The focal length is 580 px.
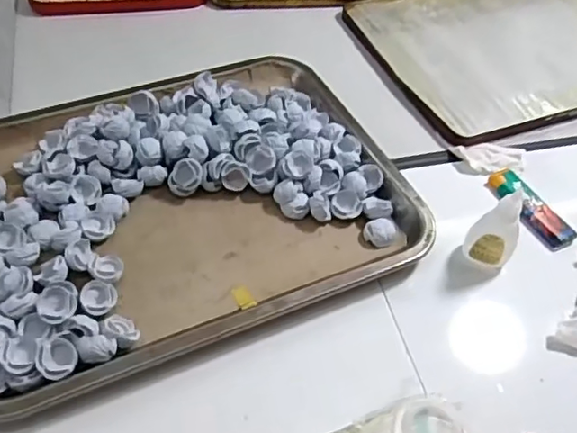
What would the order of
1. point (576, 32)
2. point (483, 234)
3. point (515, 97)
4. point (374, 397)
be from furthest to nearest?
1. point (576, 32)
2. point (515, 97)
3. point (483, 234)
4. point (374, 397)

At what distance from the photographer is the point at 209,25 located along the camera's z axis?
0.608 m

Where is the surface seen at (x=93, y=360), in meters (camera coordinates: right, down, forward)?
(-0.119, 0.087, 0.345)

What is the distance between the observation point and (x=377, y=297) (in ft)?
1.394

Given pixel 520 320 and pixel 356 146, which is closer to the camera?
pixel 520 320

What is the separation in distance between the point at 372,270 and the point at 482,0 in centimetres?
41.4

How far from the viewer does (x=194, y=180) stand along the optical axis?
1.456ft

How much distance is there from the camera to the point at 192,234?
438 mm

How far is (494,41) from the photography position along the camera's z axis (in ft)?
2.044

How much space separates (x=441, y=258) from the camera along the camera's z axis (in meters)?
0.448

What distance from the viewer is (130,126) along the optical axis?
467 millimetres

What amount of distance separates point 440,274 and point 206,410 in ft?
0.649

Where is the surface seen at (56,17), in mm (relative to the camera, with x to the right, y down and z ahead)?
(-247, -212, 597)

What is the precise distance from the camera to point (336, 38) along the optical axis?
612mm

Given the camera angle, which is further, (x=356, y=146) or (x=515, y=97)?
(x=515, y=97)

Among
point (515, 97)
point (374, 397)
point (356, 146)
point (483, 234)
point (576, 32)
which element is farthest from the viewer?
point (576, 32)

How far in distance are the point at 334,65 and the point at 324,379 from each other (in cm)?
33.6

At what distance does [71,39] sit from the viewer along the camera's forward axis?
580mm

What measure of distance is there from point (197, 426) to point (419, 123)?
0.335 m

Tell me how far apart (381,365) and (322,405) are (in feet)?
0.158

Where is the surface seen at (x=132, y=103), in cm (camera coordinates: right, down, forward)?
(-13.2, -9.6, 48.1)

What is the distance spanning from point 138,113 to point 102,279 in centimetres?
16.0

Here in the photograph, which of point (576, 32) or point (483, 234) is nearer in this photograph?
point (483, 234)
